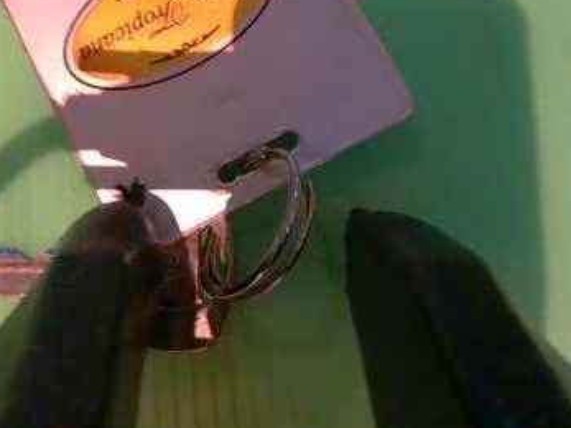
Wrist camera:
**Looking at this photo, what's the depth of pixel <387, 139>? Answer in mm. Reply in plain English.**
Roughly 109 millimetres from the viewpoint.

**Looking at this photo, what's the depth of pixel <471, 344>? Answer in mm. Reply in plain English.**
Roughly 70 millimetres from the viewpoint.

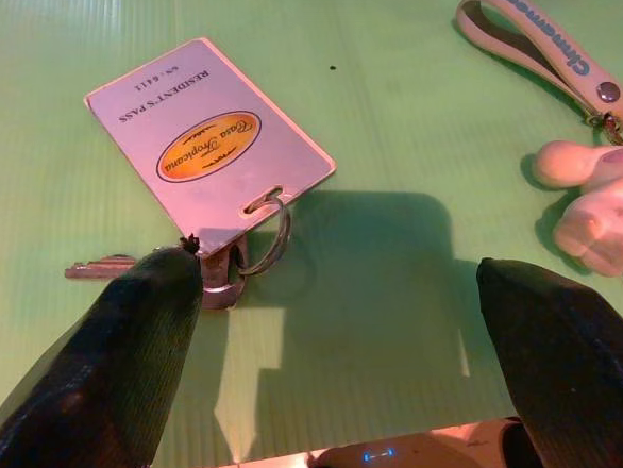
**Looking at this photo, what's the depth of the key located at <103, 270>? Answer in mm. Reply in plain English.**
Roughly 121 millimetres from the viewpoint.

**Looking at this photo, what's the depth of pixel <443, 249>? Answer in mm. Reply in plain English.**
Roughly 124 millimetres from the viewpoint.

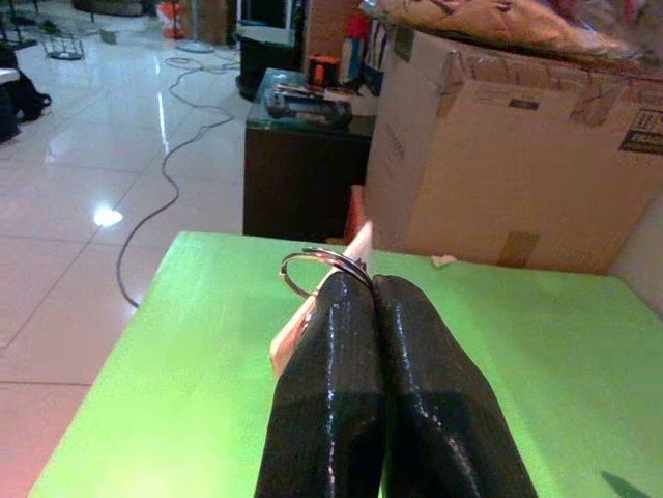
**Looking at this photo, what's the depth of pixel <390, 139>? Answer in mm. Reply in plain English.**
Roughly 659 millimetres from the viewpoint.

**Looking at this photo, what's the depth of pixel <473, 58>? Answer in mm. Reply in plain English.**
Roughly 438 millimetres from the viewpoint.

